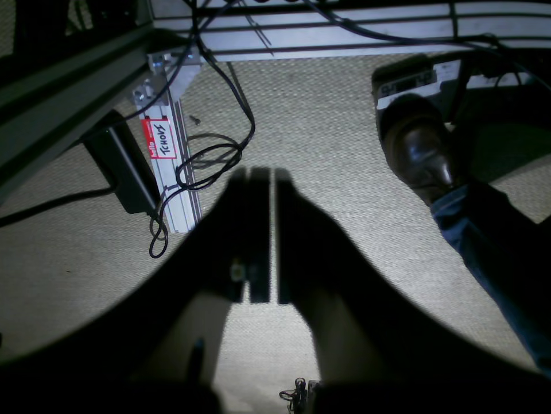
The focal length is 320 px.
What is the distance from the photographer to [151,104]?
0.487m

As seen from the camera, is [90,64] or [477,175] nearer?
[90,64]

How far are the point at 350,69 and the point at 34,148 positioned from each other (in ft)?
1.561

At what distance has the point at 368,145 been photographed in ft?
2.074

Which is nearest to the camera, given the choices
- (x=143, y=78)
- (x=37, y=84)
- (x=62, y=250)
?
(x=37, y=84)

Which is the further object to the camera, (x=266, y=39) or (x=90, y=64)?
(x=266, y=39)

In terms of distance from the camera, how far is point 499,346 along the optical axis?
3.664 feet

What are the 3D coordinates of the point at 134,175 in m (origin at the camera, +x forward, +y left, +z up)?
(0.581, 0.264, 0.058)

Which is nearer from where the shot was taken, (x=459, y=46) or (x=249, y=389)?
(x=459, y=46)

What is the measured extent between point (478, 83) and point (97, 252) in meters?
0.990

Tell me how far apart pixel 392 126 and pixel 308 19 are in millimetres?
220

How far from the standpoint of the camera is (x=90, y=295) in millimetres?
1022

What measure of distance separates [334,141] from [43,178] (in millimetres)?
704

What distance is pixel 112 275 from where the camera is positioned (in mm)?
961

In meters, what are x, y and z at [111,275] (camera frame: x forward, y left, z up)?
(0.961, 0.510, -0.213)

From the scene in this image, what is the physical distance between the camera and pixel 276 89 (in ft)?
1.848

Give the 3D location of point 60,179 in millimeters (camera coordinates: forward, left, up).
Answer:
(761, 530, 68)

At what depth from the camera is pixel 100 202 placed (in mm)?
794

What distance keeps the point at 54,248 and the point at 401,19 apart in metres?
1.006

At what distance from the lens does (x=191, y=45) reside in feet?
1.478

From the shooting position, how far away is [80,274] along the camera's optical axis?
959 millimetres

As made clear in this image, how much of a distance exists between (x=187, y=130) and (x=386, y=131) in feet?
1.211

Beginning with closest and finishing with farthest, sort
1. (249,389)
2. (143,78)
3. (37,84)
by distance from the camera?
(37,84)
(143,78)
(249,389)
